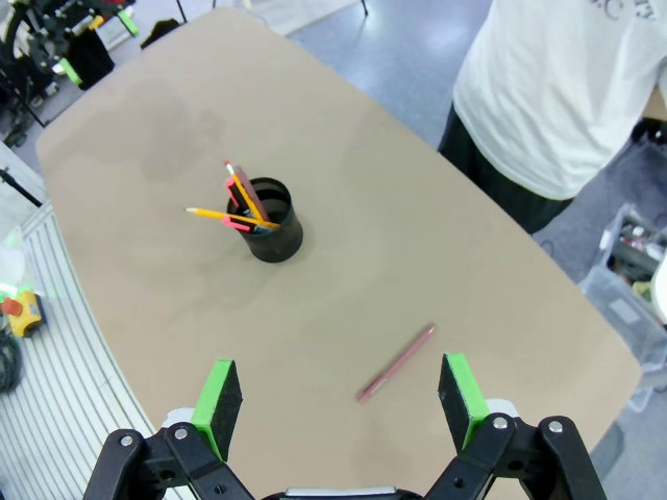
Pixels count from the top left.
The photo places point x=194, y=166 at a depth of 0.608 m.
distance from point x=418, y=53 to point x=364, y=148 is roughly 1.732 m
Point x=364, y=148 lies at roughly 0.592 m from the camera.
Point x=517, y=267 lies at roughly 0.505 m from the camera.
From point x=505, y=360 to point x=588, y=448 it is 0.194 m.
